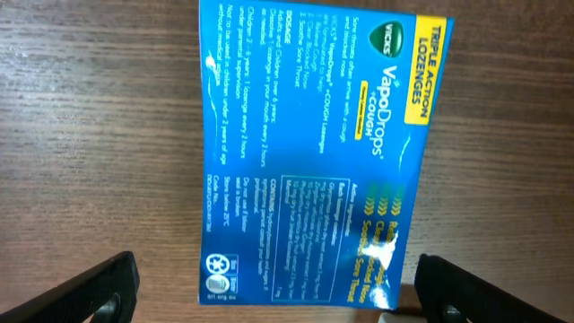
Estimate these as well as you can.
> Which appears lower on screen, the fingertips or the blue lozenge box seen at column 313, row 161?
the fingertips
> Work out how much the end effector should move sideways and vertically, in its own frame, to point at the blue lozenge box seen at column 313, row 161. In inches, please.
right: 0.4, up: 1.1
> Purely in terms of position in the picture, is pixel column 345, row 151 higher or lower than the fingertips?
higher
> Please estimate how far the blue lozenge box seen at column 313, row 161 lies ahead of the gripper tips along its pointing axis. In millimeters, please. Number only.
20
